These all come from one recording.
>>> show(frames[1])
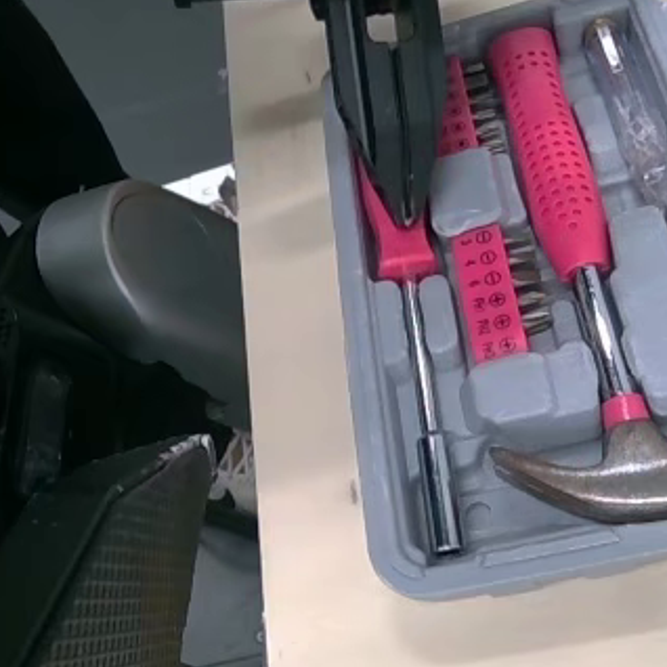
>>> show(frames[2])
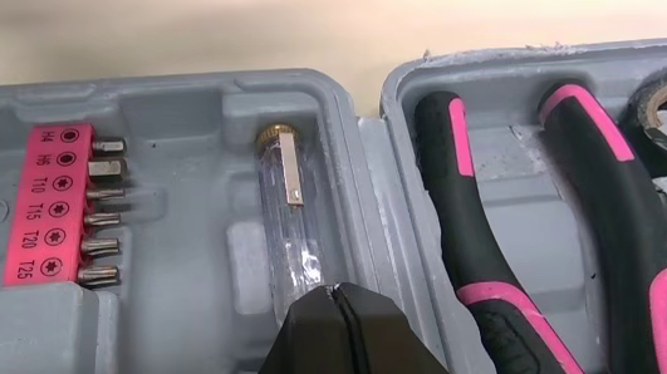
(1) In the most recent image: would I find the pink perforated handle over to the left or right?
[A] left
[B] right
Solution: A
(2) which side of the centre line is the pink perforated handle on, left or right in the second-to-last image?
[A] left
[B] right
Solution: B
